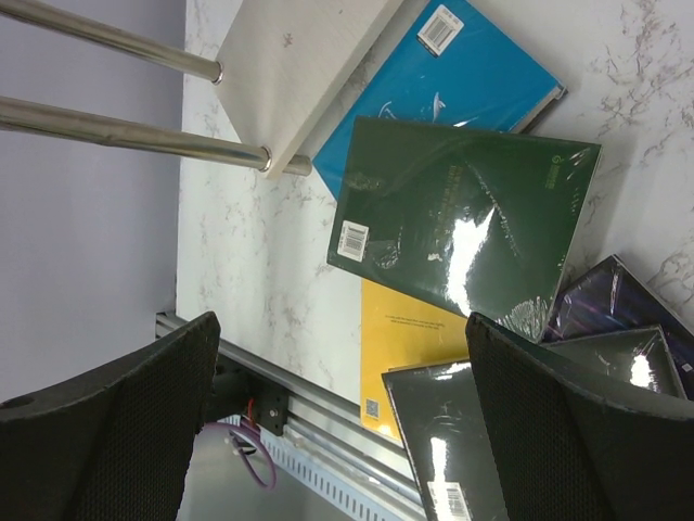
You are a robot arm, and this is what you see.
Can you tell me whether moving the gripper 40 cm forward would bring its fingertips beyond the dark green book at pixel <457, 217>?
Yes
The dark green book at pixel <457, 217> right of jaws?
Yes
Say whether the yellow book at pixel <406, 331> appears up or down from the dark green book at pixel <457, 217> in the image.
Down
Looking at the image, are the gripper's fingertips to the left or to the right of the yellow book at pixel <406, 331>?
Left
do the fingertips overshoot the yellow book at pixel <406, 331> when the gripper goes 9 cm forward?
No
